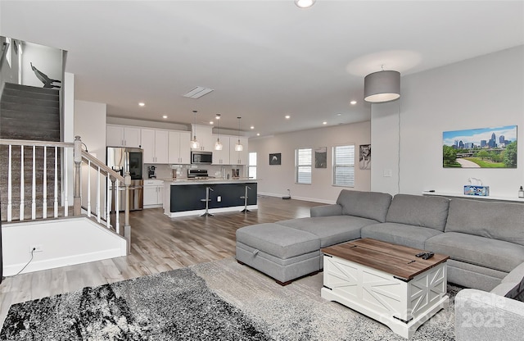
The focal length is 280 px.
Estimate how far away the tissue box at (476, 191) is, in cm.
361.3
